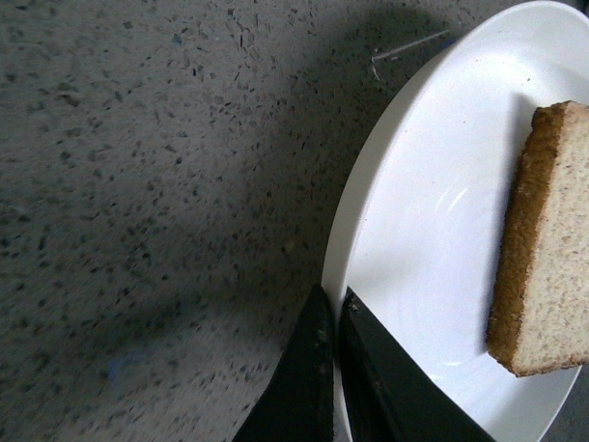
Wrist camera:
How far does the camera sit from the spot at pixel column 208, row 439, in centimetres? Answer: The z-distance from the camera to the spot at pixel column 208, row 439 is 11.9cm.
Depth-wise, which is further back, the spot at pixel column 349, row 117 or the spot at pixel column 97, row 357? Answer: Measured from the camera, the farther of the spot at pixel column 349, row 117 and the spot at pixel column 97, row 357 is the spot at pixel column 349, row 117.
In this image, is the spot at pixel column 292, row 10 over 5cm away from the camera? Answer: yes
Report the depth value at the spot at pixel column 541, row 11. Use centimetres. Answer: The camera is separated from the spot at pixel column 541, row 11 by 11.8cm.
